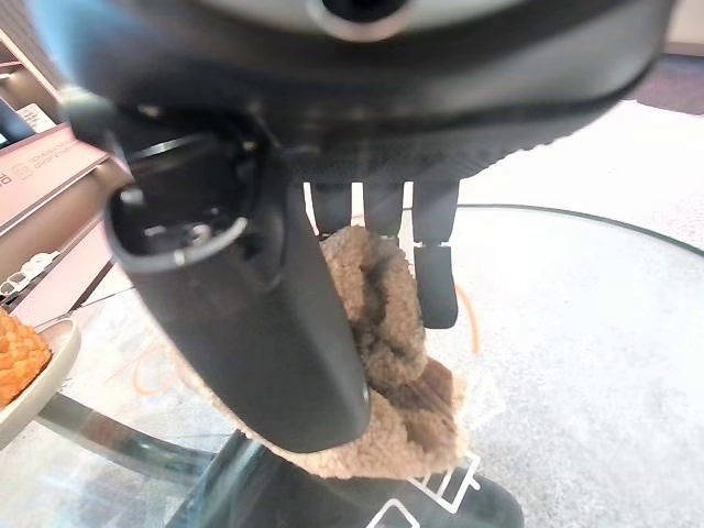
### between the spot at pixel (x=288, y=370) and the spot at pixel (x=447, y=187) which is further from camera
spot at pixel (x=447, y=187)

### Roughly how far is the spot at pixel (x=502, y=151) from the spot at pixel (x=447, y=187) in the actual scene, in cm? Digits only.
3.6

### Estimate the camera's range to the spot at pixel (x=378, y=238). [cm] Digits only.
10.3

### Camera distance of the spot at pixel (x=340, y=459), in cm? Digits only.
8.9

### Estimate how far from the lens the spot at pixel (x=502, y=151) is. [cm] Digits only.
6.1

